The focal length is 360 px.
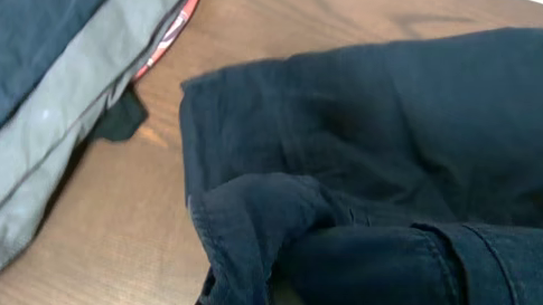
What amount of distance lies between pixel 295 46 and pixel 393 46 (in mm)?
112

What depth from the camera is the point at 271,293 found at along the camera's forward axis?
2.88 inches

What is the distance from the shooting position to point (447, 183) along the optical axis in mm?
356

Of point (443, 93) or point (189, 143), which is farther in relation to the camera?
point (443, 93)

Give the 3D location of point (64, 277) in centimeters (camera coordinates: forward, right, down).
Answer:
(31.0, -18.4, 11.1)

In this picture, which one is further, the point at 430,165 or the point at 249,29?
the point at 249,29

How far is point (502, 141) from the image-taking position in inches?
15.01

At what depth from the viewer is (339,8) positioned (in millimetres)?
452

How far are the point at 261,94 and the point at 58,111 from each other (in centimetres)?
19.1

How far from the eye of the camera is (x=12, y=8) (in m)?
0.343

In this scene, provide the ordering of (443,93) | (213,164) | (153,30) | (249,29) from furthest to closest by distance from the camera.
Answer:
(249,29), (443,93), (153,30), (213,164)

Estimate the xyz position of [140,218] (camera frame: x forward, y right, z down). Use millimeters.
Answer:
(337, -124, 62)

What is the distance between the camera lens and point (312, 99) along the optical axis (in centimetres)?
37.3

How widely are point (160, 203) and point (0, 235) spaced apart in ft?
0.440

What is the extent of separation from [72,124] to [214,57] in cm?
16.7

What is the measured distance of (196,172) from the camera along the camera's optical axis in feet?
1.139

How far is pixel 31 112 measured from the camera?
1.033ft

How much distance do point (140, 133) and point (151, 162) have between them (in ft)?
0.112

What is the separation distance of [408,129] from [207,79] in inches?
8.40

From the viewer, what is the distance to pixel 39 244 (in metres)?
0.317

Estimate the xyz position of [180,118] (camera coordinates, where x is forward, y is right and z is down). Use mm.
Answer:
(371, -94, -35)

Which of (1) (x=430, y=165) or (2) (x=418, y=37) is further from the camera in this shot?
(2) (x=418, y=37)

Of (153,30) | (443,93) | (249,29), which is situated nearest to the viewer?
(153,30)
